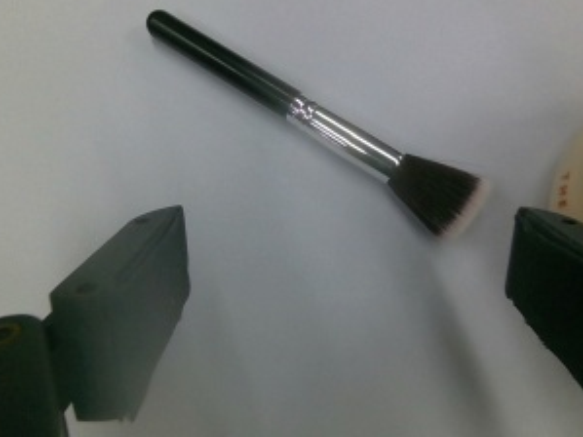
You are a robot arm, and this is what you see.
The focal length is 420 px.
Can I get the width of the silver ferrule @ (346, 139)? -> 0.012 meters
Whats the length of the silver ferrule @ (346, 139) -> 0.046 meters
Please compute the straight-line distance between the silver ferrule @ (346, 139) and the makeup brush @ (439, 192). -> 0.039 meters
